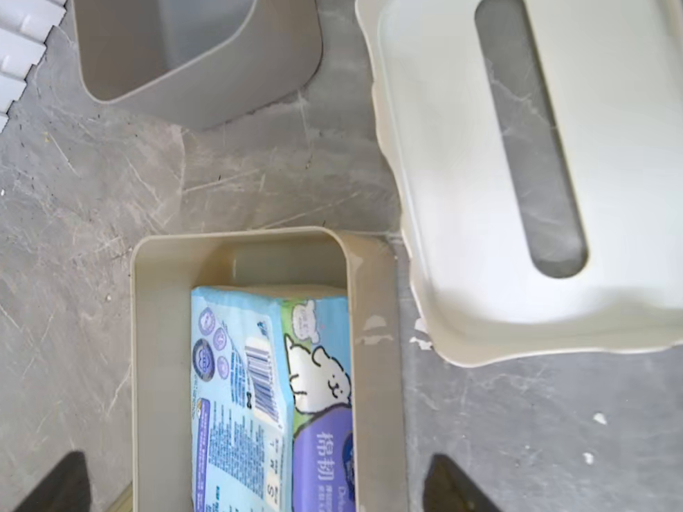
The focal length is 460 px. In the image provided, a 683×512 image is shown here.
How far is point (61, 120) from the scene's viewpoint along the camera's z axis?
35.6 cm

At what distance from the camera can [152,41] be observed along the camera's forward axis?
0.985ft

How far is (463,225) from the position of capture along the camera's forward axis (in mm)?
257

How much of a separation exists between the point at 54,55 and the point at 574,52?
38.6 cm

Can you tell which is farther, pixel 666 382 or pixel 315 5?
pixel 315 5

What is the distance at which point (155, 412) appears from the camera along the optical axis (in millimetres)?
237

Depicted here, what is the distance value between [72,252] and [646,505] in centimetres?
38.4

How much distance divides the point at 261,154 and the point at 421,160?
0.330ft

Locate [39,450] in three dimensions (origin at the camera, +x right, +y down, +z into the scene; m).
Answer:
(-0.262, 0.159, 0.369)

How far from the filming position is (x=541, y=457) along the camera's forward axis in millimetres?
252

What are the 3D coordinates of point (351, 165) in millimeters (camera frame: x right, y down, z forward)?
(4, -50, 277)

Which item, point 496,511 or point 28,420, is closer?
point 496,511

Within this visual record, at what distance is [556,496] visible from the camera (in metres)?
0.251

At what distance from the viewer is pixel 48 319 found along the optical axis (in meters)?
0.364

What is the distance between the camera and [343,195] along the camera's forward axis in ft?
0.914

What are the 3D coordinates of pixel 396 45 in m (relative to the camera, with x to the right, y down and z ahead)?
(0.029, -0.112, 0.267)

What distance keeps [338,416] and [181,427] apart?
10.2cm

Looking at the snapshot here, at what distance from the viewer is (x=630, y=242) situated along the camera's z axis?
237mm

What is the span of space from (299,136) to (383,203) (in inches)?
2.59

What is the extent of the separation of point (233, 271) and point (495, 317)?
0.507 ft

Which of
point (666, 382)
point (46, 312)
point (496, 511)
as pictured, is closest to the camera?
point (496, 511)

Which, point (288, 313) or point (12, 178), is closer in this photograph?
point (288, 313)

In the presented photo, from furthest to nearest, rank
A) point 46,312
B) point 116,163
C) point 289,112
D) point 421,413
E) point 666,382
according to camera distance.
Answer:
1. point 46,312
2. point 116,163
3. point 289,112
4. point 421,413
5. point 666,382
